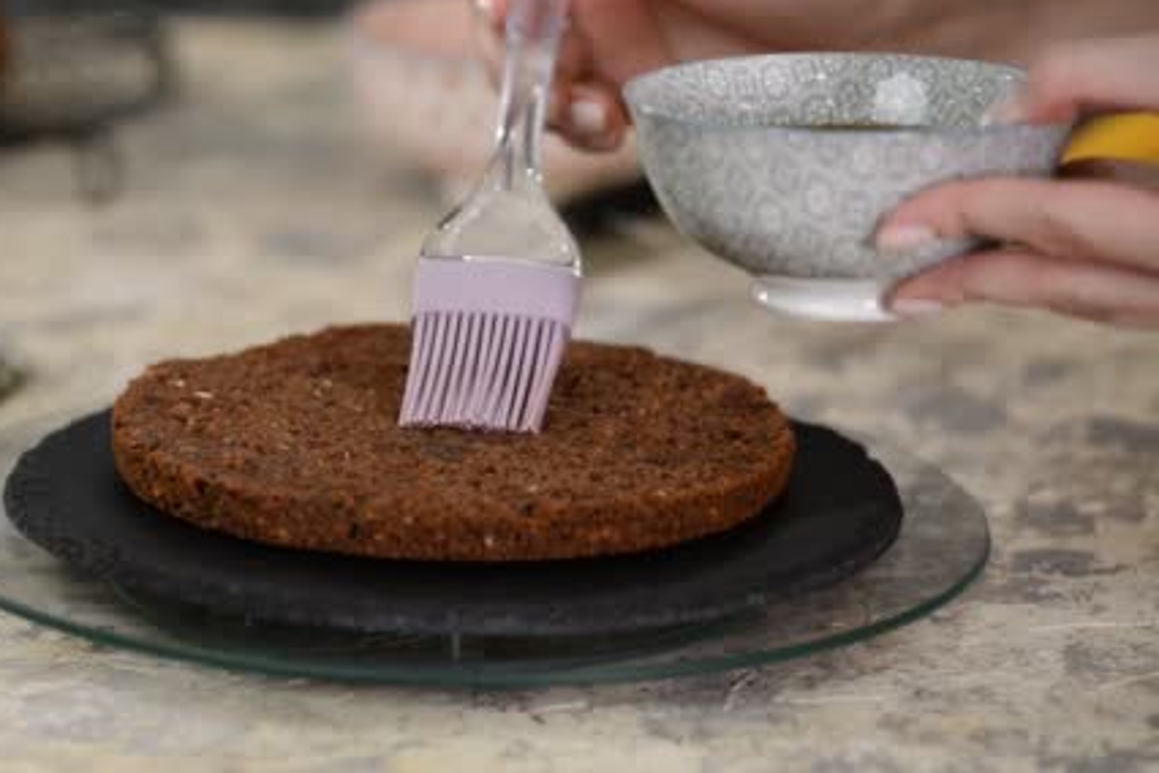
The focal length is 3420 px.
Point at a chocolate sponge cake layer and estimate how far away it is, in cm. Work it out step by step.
Pixel: (447, 483)
Edges: (115, 445), (790, 466)
Size in pixels = sqrt((790 - 115)^2 + (466 - 445)^2) = 675 px
Physical size ≈ 19.6 cm
Distance = focal length * physical size / size in pixels = 3420 * 19.6 / 675 = 99.3 cm
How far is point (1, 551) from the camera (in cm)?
101.7
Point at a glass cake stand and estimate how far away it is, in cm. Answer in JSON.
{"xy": [436, 660], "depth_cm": 94.2}
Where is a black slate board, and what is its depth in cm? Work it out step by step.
Pixel: (455, 600)
Edges: (6, 510), (871, 559)
Size in pixels = sqrt((871 - 6)^2 + (559 - 510)^2) = 866 px
Physical size ≈ 24.2 cm
Distance = focal length * physical size / size in pixels = 3420 * 24.2 / 866 = 95.6 cm
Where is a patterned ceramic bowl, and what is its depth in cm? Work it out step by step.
Pixel: (822, 161)
Edges: (648, 178), (1062, 140)
Size in pixels = sqrt((1062 - 648)^2 + (178 - 140)^2) = 416 px
Physical size ≈ 12.1 cm
Distance = focal length * physical size / size in pixels = 3420 * 12.1 / 416 = 99.5 cm
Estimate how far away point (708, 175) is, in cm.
99.5
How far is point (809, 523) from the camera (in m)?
1.00
